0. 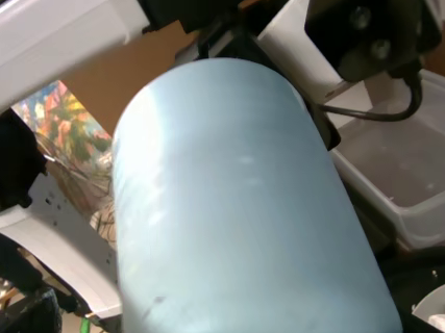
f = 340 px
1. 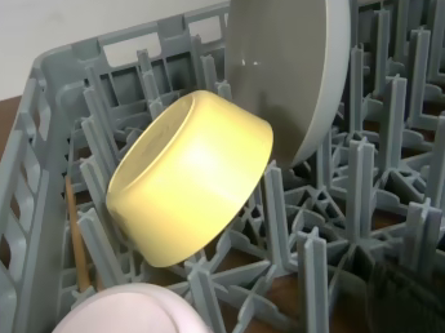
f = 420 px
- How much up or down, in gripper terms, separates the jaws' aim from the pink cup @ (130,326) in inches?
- Down: 1.6 in.
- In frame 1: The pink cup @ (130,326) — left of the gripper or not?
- Yep.
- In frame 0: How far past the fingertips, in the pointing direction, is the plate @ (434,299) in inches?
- 8.7 in.
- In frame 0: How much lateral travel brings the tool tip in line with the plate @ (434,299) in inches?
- Right: 10.1 in.
